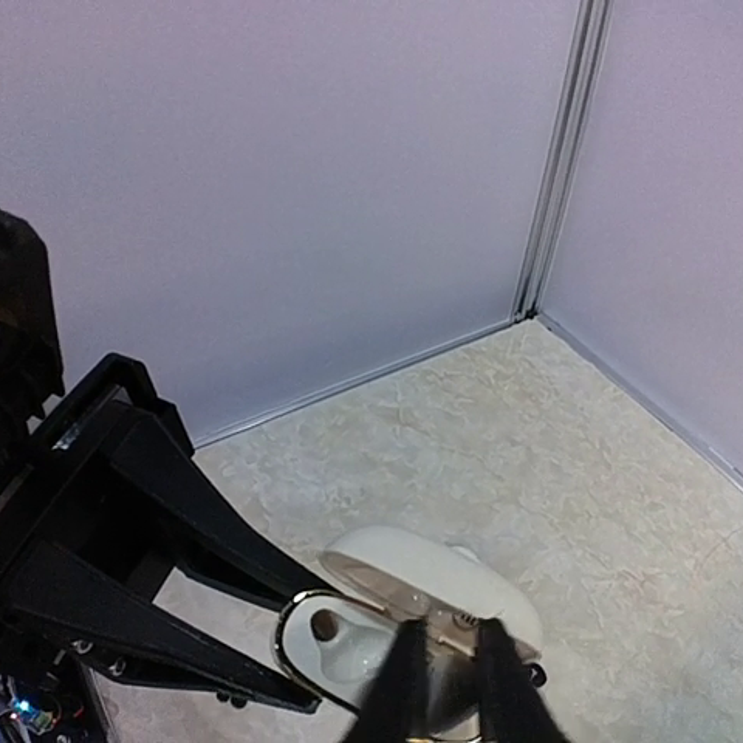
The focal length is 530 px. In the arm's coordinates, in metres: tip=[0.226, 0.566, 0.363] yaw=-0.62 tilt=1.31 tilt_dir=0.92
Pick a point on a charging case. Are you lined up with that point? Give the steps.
Charging case: pixel (333, 638)
Where the gripper would land if lowered vertically: (446, 651)
Gap right in the picture ≈ -0.024 m
Gap up in the picture ≈ 0.003 m
Picture right, in the arm's axes = (cos(yaw), sin(yaw)) = (cos(-0.62), sin(-0.62)) = (0.814, -0.581)
Picture up, in the arm's axes = (-sin(yaw), cos(yaw)) = (0.581, 0.814)
Move = gap right × picture right + gap up × picture up = -0.024 × (0.814, -0.581) + 0.003 × (0.581, 0.814) = (-0.018, 0.016) m
New position = tip + move = (0.226, 0.566) + (-0.018, 0.016) = (0.208, 0.582) m
Distance to move = √((-0.018)² + 0.016²) = 0.024 m
Lined up (within 0.02 m)? 0.024 ≥ 0.02, so no
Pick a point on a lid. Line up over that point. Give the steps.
Lid: pixel (415, 576)
Where the gripper would land if lowered vertically: (446, 651)
Gap right in the picture ≈ -0.007 m
Gap up in the picture ≈ 0.013 m
Picture right, in the arm's axes = (cos(yaw), sin(yaw)) = (cos(-0.62), sin(-0.62)) = (0.814, -0.581)
Picture up, in the arm's axes = (-sin(yaw), cos(yaw)) = (0.581, 0.814)
Move = gap right × picture right + gap up × picture up = -0.007 × (0.814, -0.581) + 0.013 × (0.581, 0.814) = (0.002, 0.015) m
New position = tip + move = (0.226, 0.566) + (0.002, 0.015) = (0.228, 0.581) m
Distance to move = √(0.002² + 0.015²) = 0.015 m
Lined up already (within 0.02 m)? 0.015 < 0.02, so yes
